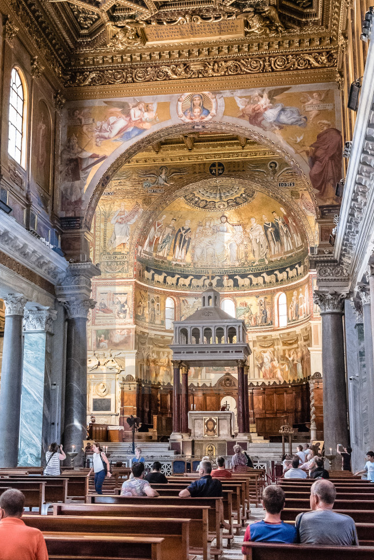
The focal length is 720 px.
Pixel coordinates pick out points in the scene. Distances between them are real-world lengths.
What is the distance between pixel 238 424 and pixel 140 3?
16.4 m

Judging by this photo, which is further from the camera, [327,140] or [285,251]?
[285,251]

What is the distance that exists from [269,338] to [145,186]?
10.2 m

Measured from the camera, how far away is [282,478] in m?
13.7

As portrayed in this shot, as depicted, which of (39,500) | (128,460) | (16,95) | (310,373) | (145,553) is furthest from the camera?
(310,373)

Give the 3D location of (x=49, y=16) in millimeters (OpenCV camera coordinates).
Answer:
(-3954, -7547, 20519)

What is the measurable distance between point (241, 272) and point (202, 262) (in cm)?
202

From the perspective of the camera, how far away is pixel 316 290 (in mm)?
21711

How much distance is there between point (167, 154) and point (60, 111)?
8.25 meters

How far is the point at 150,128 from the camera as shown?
22.4m

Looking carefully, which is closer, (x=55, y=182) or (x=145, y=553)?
(x=145, y=553)

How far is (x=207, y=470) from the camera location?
33.7 feet

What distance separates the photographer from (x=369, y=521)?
25.4 feet

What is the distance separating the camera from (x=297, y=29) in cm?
2151

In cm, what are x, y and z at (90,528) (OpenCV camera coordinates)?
(-88, 227, 659)

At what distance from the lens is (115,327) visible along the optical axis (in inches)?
1330

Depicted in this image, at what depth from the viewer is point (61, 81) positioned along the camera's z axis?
22750 millimetres

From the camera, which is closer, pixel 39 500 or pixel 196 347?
pixel 39 500

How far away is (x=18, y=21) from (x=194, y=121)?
19.8ft

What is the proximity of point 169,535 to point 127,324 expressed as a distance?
27099 mm

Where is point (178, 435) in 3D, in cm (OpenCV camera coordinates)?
(-33, 590, 2748)

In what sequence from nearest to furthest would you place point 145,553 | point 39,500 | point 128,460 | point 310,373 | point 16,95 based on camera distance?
point 145,553, point 39,500, point 16,95, point 128,460, point 310,373

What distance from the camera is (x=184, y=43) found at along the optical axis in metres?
21.9
